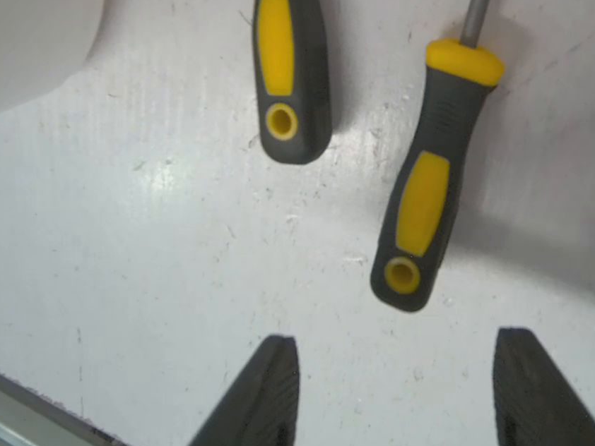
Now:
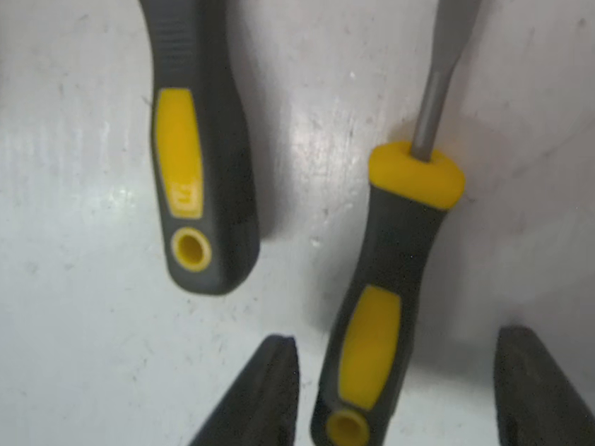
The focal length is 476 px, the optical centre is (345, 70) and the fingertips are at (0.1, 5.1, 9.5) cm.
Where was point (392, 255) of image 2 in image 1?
[443, 126]
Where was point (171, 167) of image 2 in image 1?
[268, 52]
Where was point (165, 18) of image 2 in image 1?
out of view
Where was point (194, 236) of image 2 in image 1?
[285, 110]
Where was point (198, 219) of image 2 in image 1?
[288, 96]
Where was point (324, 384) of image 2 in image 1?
[384, 235]
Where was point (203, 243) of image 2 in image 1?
[291, 117]
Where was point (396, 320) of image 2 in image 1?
[445, 181]
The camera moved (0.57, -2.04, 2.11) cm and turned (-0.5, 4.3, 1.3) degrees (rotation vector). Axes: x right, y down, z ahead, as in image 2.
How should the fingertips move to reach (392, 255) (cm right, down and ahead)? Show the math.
Same point in image 1: (443, 126)
Lens distortion: small
With the camera's turn undone = (443, 126) rotated by (0.5, -4.3, -1.3) degrees = (407, 119)
Shift in y = 119 − 255 = -136 px
Pixels from centre = 119 − 70 = 49 px
Depth = (focal length × move down − pixels from centre × move ahead) ÷ shift = (476 × (-2.04) − 49 × 2.11) ÷ (-136) = (-971.04 − 103.39) ÷ (-136) = -1074.43 ÷ (-136) = 7.9 cm
Right of the camera ≈ 0.8 cm
Down from the camera ≈ 2.9 cm
From the fingertips = (right, down, depth) − fingertips = (0.8, 2.9, 7.9) − (0.1, 5.1, 9.5) = (0.7, -2.2, -1.6) cm
Is that point where the fingertips would close? no
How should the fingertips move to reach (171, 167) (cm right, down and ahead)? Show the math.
Same point in image 1: (268, 52)
Lens distortion: small
With the camera's turn undone = (268, 52) rotated by (0.5, -4.3, -1.3) degrees = (230, 50)
Shift in y = 50 − 167 = -117 px
Pixels from centre = 50 − 70 = -20 px
Depth = (focal length × move down − pixels from centre × move ahead) ÷ shift = (476 × (-2.04) − (-20) × 2.11) ÷ (-117) = (-971.04 − (-42.2)) ÷ (-117) = -928.84 ÷ (-117) = 7.9 cm
Right of the camera = (x − centre x) × depth ÷ focal length = (171 − 345) × 7.9 ÷ 476 = -2.9 cm
Down from the camera = (y − centre y) × depth ÷ focal length = (167 − 70) × 7.9 ÷ 476 = 1.6 cm
From the fingertips = (right, down, depth) − fingertips = (-2.9, 1.6, 7.9) − (0.1, 5.1, 9.5) = (-3.0, -3.5, -1.6) cm
Is that point where the fingertips would close? no
